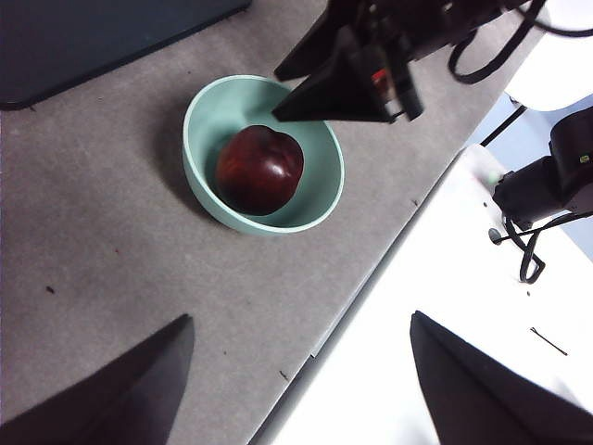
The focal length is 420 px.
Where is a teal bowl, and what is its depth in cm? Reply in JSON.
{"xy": [235, 102], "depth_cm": 31.6}
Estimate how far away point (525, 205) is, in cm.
44.8
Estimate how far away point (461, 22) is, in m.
0.253
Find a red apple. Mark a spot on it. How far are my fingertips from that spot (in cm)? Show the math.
Where the fingertips would meet: at (306, 324), depth ~ 12.3 cm
Red apple: at (260, 162), depth ~ 28.2 cm
Forward = object depth - fingertip depth = 28.2 - 12.3 = 15.9 cm
Right of the fingertips ~ -3.0 cm
Down from the fingertips ~ -7.0 cm
Total distance = sqrt(forward**2 + right**2 + down**2) = sqrt(15.9**2 + (-3.0)**2 + (-7.0)**2) = 17.6 cm
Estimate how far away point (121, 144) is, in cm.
29.8
